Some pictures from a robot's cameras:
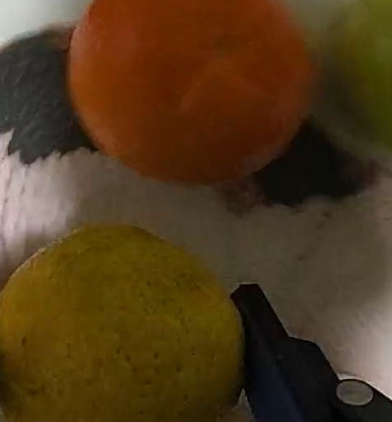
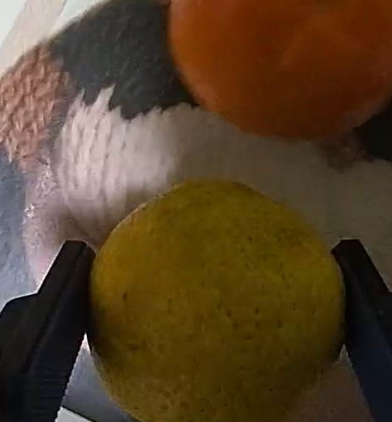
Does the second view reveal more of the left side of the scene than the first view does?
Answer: yes
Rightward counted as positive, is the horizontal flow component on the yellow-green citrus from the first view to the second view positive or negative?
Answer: positive
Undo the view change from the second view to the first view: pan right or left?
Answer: left
